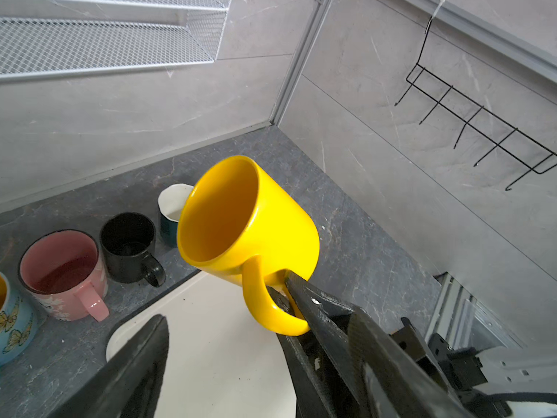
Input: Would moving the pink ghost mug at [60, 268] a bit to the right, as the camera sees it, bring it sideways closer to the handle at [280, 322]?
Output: Yes.
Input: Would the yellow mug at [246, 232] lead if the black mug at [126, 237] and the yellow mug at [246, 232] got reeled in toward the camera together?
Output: Yes.
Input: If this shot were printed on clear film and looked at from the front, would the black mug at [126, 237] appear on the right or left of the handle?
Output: Left.
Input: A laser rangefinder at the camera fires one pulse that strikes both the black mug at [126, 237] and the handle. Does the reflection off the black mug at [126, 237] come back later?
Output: Yes.
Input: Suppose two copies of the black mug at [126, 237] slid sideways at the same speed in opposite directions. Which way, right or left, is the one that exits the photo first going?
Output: Left.
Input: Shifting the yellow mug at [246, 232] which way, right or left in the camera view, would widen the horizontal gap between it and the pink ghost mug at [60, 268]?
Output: Right.
